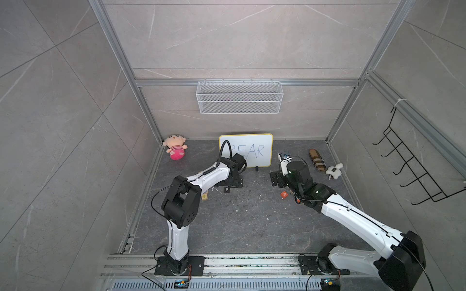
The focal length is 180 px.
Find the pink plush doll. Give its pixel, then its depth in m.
(175, 143), 1.120 m
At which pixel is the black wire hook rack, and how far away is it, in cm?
(435, 193), 59.5 cm
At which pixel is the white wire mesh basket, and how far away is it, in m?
(209, 101), 0.956 m
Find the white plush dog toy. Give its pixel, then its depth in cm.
(334, 172), 102.7 cm
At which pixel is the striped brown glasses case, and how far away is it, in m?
(318, 161), 1.079 m
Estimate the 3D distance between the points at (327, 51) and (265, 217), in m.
0.857
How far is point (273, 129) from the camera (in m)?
1.212
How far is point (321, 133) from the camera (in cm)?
124.2
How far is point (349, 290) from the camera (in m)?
0.703
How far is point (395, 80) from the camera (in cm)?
76.5
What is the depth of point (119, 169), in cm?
85.6
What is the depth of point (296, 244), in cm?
81.2
